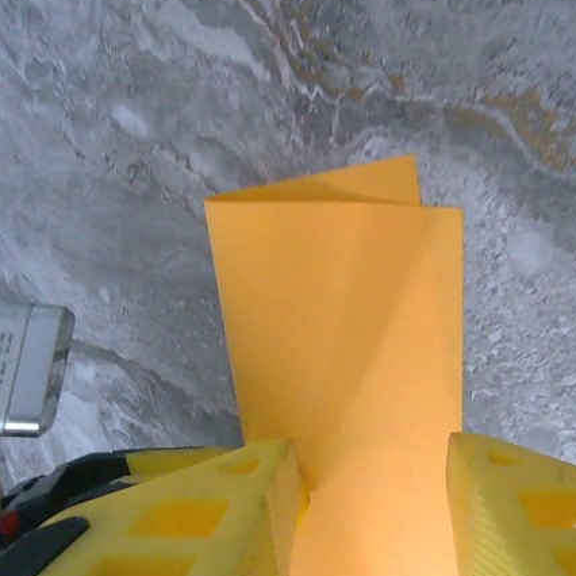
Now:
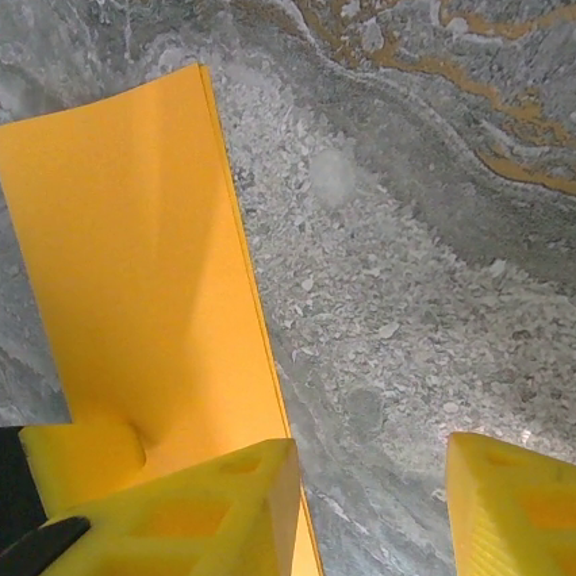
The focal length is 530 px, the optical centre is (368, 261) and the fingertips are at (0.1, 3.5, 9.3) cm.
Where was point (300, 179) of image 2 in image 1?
[497, 251]
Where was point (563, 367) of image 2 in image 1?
out of view
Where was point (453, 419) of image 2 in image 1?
out of view
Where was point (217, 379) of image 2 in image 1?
[389, 411]
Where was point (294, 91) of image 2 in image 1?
[498, 182]
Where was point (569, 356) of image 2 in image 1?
out of view
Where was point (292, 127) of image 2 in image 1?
[494, 210]
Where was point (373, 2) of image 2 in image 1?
out of view
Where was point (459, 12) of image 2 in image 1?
out of view
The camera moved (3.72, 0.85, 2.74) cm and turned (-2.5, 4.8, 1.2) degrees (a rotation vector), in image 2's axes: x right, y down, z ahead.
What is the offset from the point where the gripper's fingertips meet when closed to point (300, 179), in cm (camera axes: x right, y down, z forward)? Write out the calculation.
In image 1: (497, 251)
Lens distortion: small
Corrected for the turn = (497, 251) rotated by (2.5, -4.8, -1.2) degrees = (451, 226)
Shift in x = 451 - 300 = 151 px
Pixels from centre = 451 - 368 = 83 px
Depth = (focal length · move right - pixels from centre · move ahead) / shift = (530 · 3.72 - 83 · 2.74) / 151 = (1971.6 - 227.42) / 151 = 1744.18 / 151 = 11.6 cm
Right of the camera = (x - centre x) · depth / focal length = (300 - 368) · 11.6 / 530 = -1.5 cm
Down from the camera = (y - centre y) · depth / focal length = (179 - 261) · 11.6 / 530 = -1.8 cm
From the fingertips = (right, down, depth) - fingertips = (-1.5, -1.8, 11.6) - (0.1, 3.5, 9.3) = (-1.6, -5.3, 2.3) cm
Between the fingers? no
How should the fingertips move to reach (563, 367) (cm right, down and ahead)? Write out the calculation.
In image 1: out of view, so can't triangulate
Depth ≈ 9.3 cm
Right of the camera = (x - centre x) · depth / focal length = (563 - 368) · 9.3 / 530 = 3.4 cm
Down from the camera = (y - centre y) · depth / focal length = (367 - 261) · 9.3 / 530 = 1.9 cm
From the fingertips = (right, down, depth) - fingertips = (3.4, 1.9, 9.3) - (0.1, 3.5, 9.3) = (3.3, -1.6, 0.0) cm
Between the fingers? maybe
